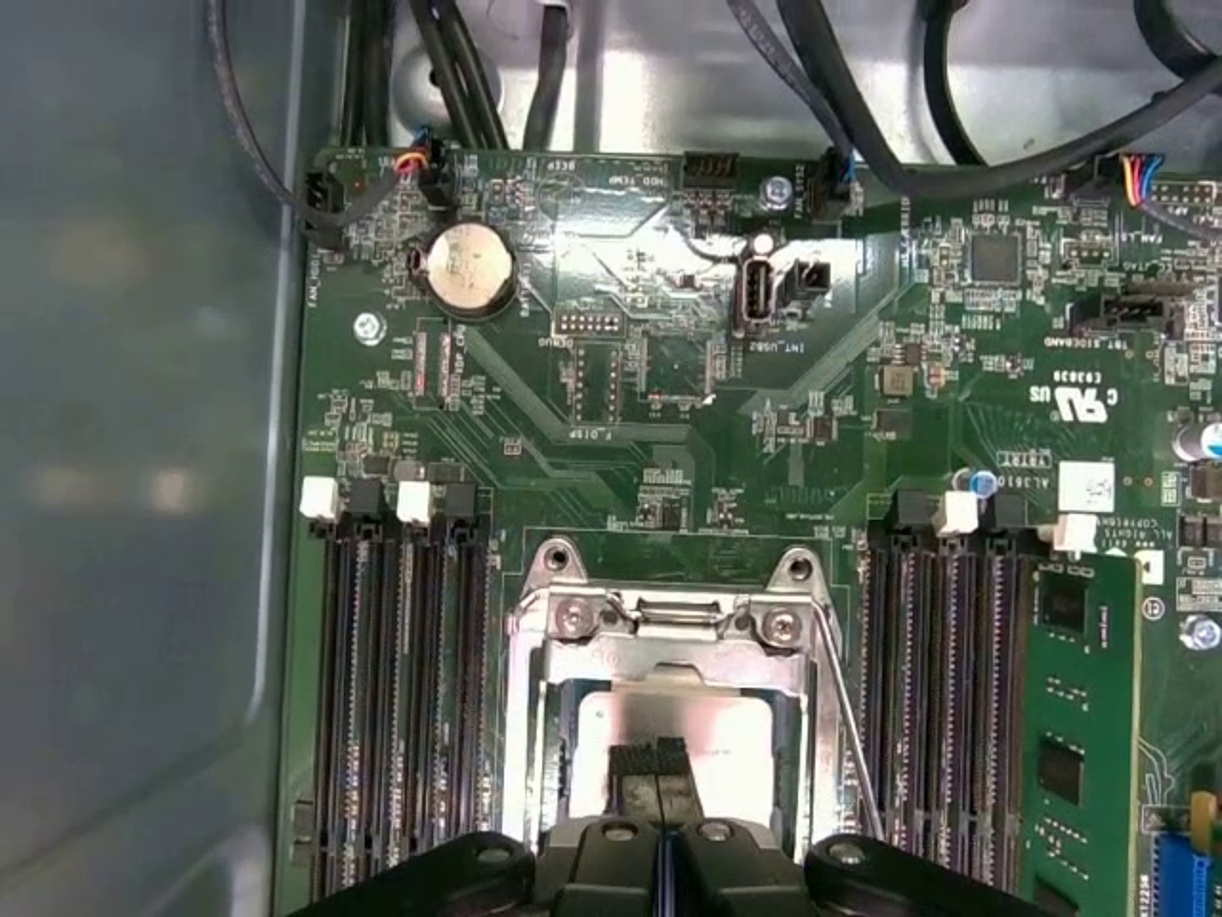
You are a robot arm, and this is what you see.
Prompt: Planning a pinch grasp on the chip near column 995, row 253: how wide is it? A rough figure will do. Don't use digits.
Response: One centimetre

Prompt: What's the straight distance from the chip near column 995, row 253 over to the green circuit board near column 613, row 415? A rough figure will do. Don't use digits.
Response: Ten centimetres

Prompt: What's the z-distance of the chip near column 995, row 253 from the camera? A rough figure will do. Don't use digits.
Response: Eighteen centimetres

